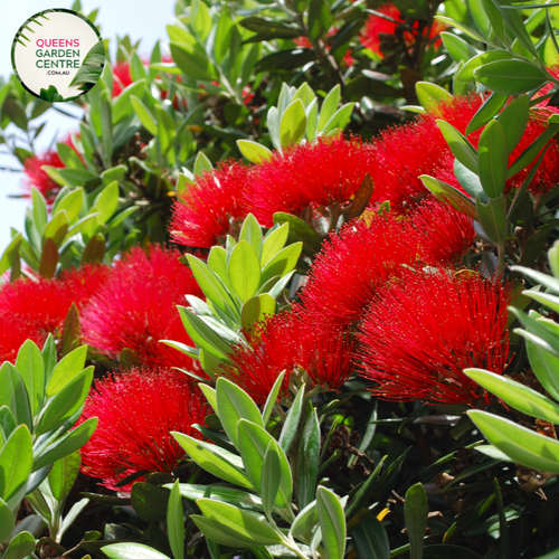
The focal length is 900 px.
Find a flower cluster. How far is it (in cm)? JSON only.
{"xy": [139, 424], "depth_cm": 58.8}
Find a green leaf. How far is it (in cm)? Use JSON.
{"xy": [309, 461], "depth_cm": 53.1}
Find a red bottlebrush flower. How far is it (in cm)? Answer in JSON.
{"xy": [434, 335], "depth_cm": 49.6}
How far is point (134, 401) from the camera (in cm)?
59.2
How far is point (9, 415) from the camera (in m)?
0.53
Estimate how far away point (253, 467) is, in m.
0.49
